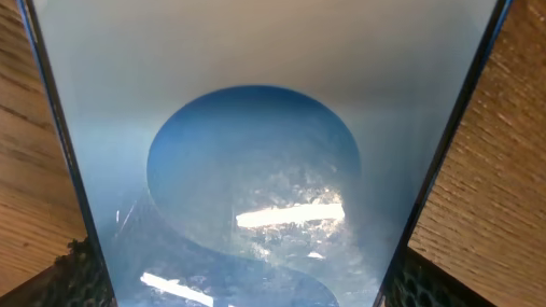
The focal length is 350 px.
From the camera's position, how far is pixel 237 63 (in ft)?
0.198

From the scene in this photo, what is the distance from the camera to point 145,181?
0.233ft

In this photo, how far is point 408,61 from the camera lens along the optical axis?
62 millimetres

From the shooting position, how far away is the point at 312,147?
70mm

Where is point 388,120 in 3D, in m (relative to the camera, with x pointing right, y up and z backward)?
(0.022, 0.006, -0.068)

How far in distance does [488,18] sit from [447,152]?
3.5cm

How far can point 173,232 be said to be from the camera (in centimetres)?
7.9

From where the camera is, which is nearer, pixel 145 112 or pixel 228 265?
pixel 145 112

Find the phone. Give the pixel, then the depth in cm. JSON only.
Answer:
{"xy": [254, 107], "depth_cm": 6.5}

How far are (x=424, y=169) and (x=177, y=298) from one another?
2.74 inches

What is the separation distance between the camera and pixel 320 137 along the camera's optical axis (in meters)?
0.069

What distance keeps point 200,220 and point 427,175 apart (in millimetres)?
50

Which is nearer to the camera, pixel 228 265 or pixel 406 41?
pixel 406 41

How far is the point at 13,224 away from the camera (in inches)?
3.56

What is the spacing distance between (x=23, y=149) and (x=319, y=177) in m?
0.068

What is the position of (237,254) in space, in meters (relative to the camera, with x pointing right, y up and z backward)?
(-0.009, -0.024, -0.085)

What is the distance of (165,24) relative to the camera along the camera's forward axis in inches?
2.19

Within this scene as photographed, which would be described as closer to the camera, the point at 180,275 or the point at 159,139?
the point at 159,139
